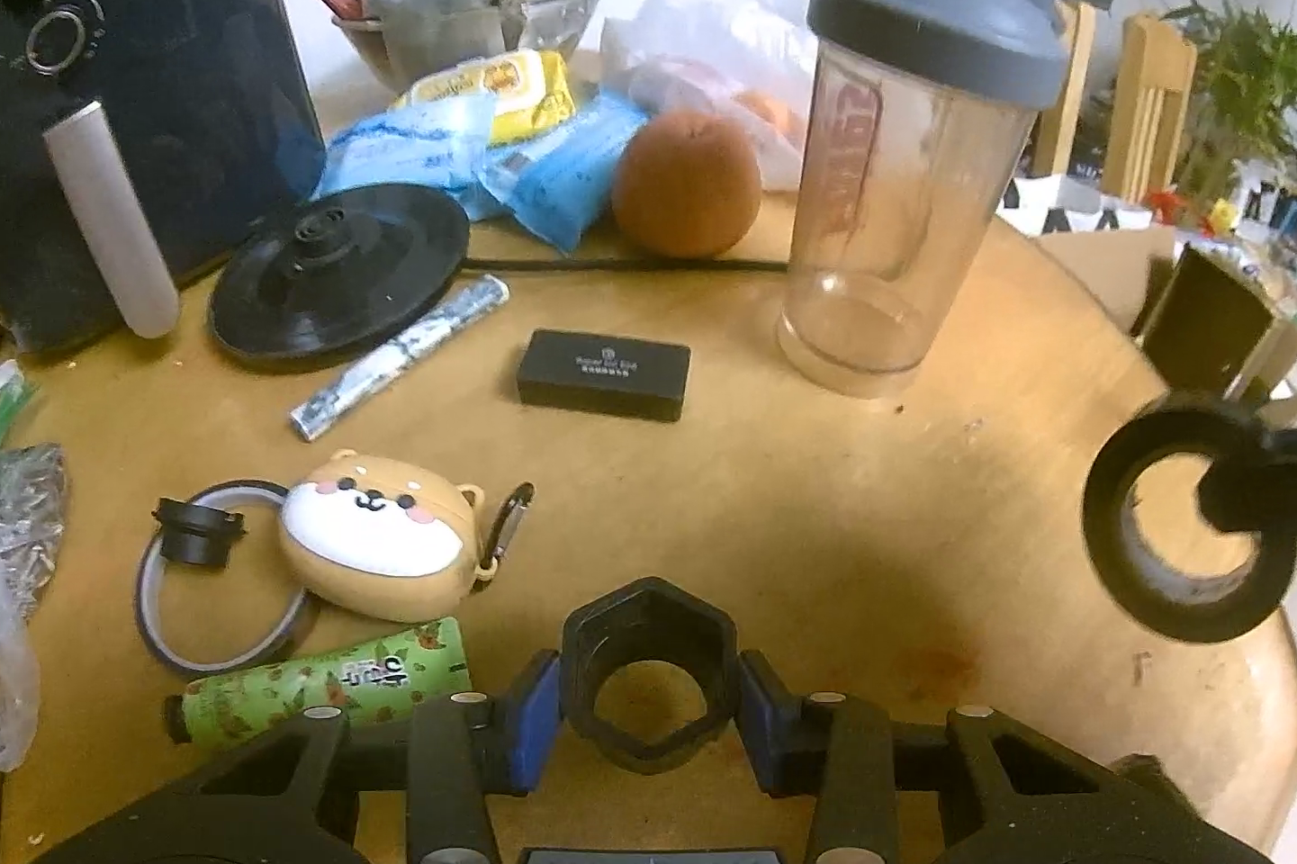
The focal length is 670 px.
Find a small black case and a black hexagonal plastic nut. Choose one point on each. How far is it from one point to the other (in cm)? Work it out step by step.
Small black case: at (568, 370), depth ≈ 26.8 cm
Black hexagonal plastic nut: at (648, 618), depth ≈ 16.0 cm
Offset across the image ≈ 9.0 cm
Depth offset = 26.8 - 16.0 = 10.8 cm
Straight-line distance = √(offset across the image² + depth offset²) = √(9.0² + 10.8²) = 14.1 cm
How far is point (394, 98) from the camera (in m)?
0.46
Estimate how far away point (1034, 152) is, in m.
0.61
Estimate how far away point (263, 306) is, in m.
0.29
